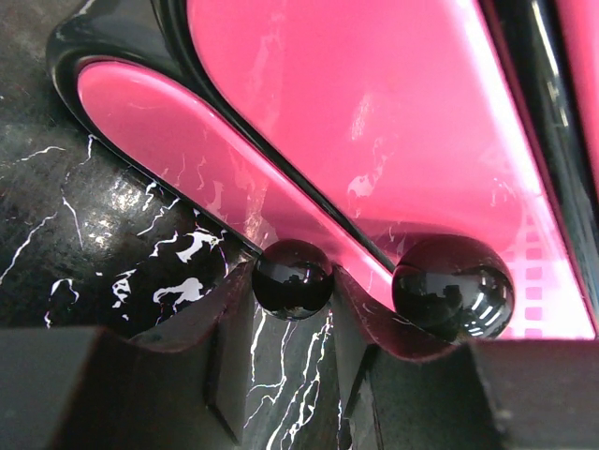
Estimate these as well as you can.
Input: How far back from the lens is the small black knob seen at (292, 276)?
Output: The camera is separated from the small black knob seen at (292, 276) by 121 mm.
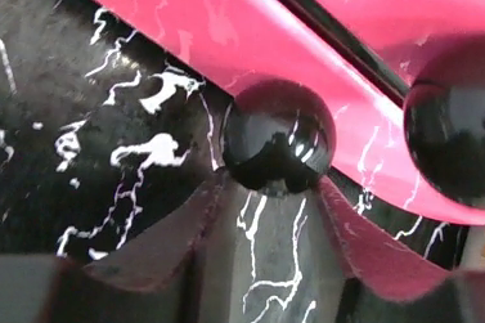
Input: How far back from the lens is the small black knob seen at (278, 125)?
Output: The camera is separated from the small black knob seen at (278, 125) by 117 mm.
